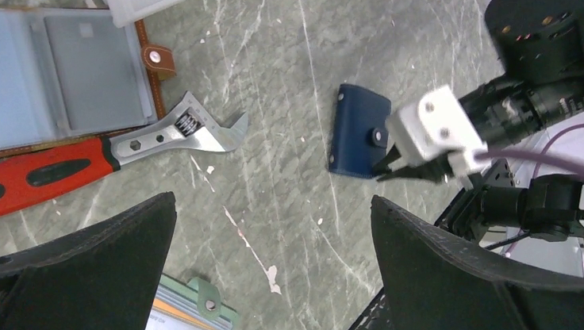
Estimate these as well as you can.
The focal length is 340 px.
Roughly how much farther back than point 122,234 is the wrench at 109,155?
a: 16.3cm
b: 6.7cm
c: 10.4cm
a
Roughly how much farther back than point 551,5 is point 132,118?
a: 2.7cm
b: 4.1cm
c: 6.3cm
d: 1.8cm
c
Roughly how much farther back than point 95,242 is point 398,60?
a: 38.5cm
b: 18.0cm
a
Roughly how much farther back than point 39,196 is point 343,28?
a: 30.5cm
b: 6.5cm
c: 18.2cm
d: 10.8cm
c
What's the as-the-crow-flies distance from the wrench at 109,155 to point 95,242?
a: 12.7cm
b: 48.1cm
c: 30.9cm
d: 19.8cm
d
What distance is there between point 39,196 and point 132,118?
a: 8.7cm
b: 13.3cm
c: 5.7cm
a
Let me check the distance from point 343,28 to point 398,60.
a: 70.3cm
b: 10.3cm
c: 37.0cm
d: 19.5cm
b
